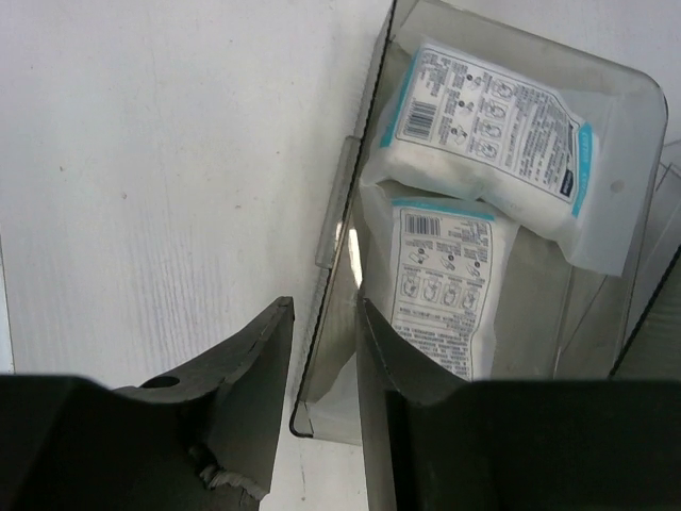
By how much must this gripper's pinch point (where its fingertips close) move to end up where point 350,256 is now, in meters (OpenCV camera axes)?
(0.012, -0.020, 0.112)

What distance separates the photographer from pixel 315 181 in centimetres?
25.9

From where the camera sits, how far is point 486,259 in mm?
231

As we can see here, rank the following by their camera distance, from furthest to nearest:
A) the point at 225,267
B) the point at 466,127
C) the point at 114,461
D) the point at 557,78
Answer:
the point at 557,78
the point at 225,267
the point at 466,127
the point at 114,461

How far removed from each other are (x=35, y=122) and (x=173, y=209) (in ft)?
0.297

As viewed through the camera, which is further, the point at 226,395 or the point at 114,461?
the point at 226,395

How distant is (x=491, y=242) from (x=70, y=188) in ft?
0.799

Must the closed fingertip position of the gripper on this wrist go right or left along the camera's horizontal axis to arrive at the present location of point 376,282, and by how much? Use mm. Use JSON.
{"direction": "right", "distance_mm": 26}

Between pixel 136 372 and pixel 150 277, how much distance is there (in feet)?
0.184

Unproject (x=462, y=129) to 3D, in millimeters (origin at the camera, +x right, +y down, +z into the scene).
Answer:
(66, -72, 226)

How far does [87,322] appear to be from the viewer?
0.786ft

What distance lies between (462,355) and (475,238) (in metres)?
0.065

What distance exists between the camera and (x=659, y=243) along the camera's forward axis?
0.957 ft

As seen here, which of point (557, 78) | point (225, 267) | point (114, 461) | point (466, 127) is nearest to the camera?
point (114, 461)

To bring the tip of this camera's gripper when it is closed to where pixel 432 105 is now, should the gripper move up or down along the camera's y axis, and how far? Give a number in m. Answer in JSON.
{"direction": "up", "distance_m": 0.102}

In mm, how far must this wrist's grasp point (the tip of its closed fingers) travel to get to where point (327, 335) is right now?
113

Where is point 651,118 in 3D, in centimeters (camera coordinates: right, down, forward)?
(20.9, -9.6, 27.8)

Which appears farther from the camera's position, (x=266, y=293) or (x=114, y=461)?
(x=266, y=293)

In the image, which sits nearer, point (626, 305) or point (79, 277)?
point (79, 277)

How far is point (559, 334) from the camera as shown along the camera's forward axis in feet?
0.921

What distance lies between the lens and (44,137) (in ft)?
0.777

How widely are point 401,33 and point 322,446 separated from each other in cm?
25.8

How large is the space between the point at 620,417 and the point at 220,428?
0.053m

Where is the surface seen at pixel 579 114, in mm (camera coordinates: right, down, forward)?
(149, -92, 257)

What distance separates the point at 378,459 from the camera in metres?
0.073

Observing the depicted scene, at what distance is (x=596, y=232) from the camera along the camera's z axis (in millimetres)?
246

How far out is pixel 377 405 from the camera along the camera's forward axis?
74 mm
